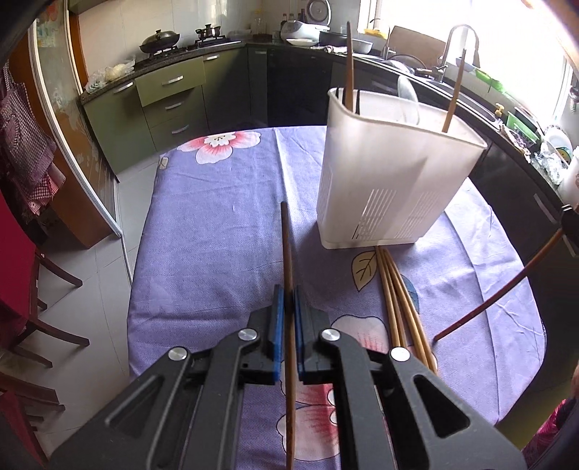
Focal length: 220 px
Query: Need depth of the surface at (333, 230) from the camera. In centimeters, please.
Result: 21.2
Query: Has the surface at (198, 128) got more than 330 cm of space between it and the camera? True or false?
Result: false
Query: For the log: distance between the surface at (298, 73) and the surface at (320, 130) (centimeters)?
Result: 98.2
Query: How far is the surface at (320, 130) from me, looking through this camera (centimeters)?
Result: 39.9
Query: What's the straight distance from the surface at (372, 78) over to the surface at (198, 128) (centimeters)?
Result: 137.3
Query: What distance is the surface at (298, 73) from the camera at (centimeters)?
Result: 104.1
